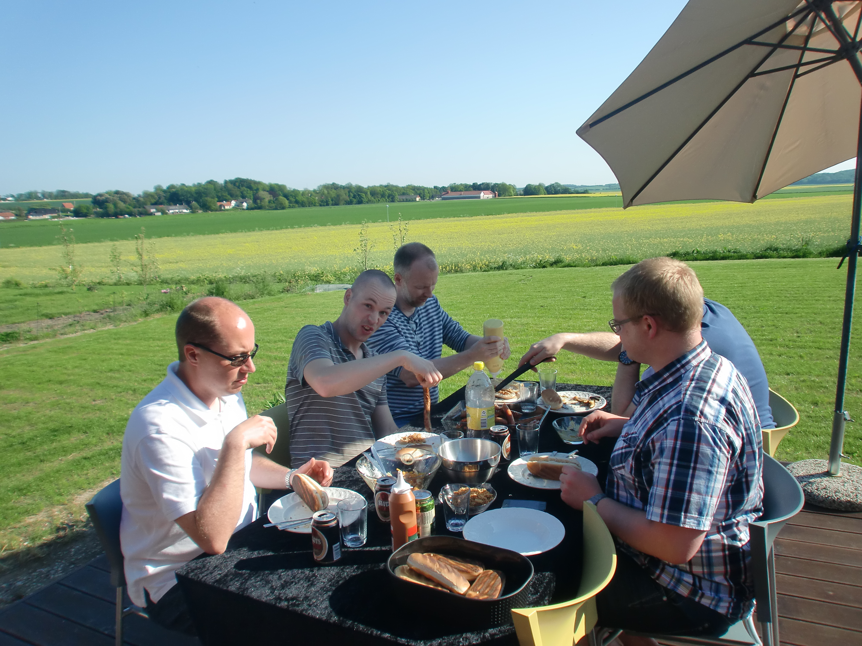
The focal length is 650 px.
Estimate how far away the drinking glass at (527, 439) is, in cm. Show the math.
Endpoints: (527, 422), (527, 455)
Real size: about 10.4 cm
Size in pixels = 455 - 422 = 33 px
Distance from the camera = focal length * real size / size in pixels = 650 * 10.4 / 33 = 204.8 cm
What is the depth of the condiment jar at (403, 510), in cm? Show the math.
Endpoints: (399, 469), (405, 543)
Real size: about 17.9 cm
Size in pixels = sqrt((405 - 399)^2 + (543 - 469)^2) = 74 px
Distance from the camera = focal length * real size / size in pixels = 650 * 17.9 / 74 = 157.2 cm
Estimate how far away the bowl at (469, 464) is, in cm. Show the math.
Endpoints: (438, 453), (501, 453)
Real size: about 19.1 cm
Size in pixels = 501 - 438 = 63 px
Distance from the camera = focal length * real size / size in pixels = 650 * 19.1 / 63 = 197.1 cm
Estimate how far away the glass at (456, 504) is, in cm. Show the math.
Endpoints: (455, 483), (452, 531)
Real size: about 12.1 cm
Size in pixels = sqrt((455 - 452)^2 + (531 - 483)^2) = 48 px
Distance from the camera = focal length * real size / size in pixels = 650 * 12.1 / 48 = 163.9 cm
